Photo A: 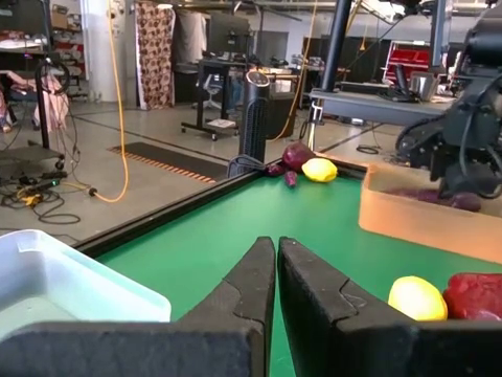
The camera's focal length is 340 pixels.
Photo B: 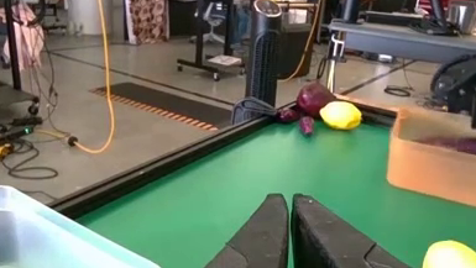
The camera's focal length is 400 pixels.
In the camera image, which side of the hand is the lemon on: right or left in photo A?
Right
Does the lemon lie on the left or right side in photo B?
Right
